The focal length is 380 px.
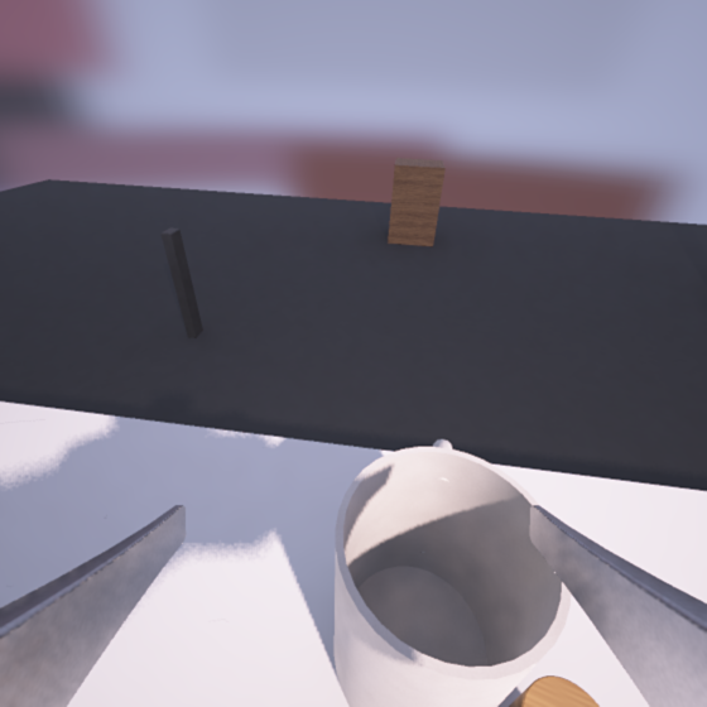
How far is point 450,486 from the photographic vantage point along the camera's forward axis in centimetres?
19.0

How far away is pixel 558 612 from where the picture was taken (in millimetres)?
125

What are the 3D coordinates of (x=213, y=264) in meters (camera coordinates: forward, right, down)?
(2.696, -1.000, -0.638)

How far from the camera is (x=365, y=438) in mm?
1408

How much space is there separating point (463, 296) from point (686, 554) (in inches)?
89.29

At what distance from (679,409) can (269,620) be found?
6.539 ft

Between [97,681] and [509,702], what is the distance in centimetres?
21.2

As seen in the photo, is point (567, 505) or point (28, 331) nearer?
point (567, 505)

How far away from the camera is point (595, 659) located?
0.685 ft

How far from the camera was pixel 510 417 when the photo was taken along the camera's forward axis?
60.12 inches

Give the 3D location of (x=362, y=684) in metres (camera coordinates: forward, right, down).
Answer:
(0.154, 0.004, 0.135)

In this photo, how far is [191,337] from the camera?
6.300ft

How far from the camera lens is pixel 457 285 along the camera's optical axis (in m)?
2.538

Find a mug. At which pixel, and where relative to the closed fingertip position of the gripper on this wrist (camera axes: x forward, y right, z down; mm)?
[439,583], offset (131, 53, 97)

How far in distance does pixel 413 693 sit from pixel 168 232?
5.932 feet

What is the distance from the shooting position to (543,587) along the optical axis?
149 mm

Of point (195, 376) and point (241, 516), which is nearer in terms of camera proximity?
point (241, 516)

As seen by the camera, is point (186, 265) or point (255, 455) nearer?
point (255, 455)
